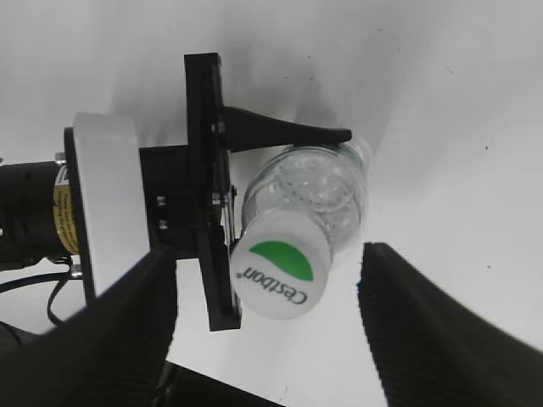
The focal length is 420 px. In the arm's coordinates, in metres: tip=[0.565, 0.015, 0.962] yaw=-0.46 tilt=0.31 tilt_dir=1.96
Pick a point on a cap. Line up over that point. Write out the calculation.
Cap: at (280, 276)
Going straight down, the gripper lands at: (275, 263)
Gap right in the picture ≈ 0.002 m
Gap up in the picture ≈ -0.004 m
Picture right, in the arm's axes = (cos(yaw), sin(yaw)) = (cos(-0.46), sin(-0.46)) = (0.896, -0.444)
Picture up, in the arm's axes = (-sin(yaw), cos(yaw)) = (0.444, 0.896)
Move = gap right * picture right + gap up * picture up = 0.002 * (0.896, -0.444) + (-0.004) * (0.444, 0.896) = (0.000, -0.004) m
Goal = tip + move = (0.565, 0.015) + (0.000, -0.004) = (0.565, 0.011) m
Length of the move = sqrt(0.000^2 + (-0.004)^2) = 0.004 m
Lined up already (within 0.02 m)? 0.004 < 0.02, so yes
